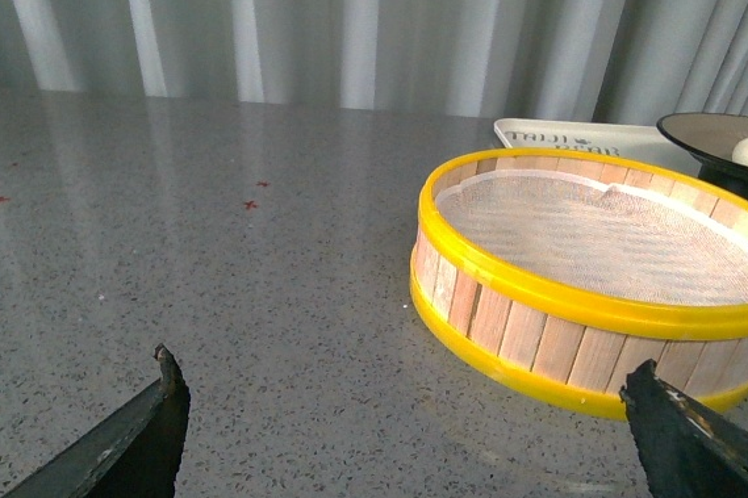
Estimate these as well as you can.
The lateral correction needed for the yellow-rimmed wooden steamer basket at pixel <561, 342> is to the right.
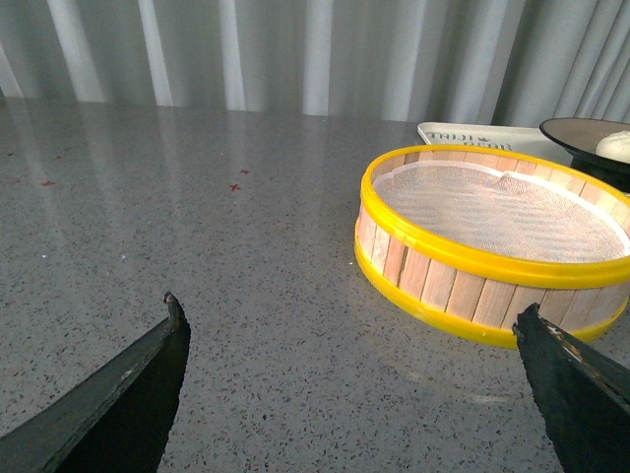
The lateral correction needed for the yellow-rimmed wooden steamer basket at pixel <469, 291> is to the right.
